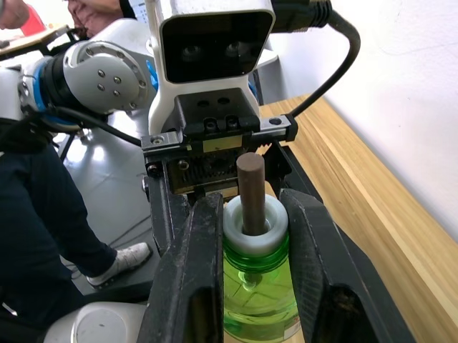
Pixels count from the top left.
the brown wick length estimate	25 mm
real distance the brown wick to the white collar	16 mm
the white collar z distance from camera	81 mm
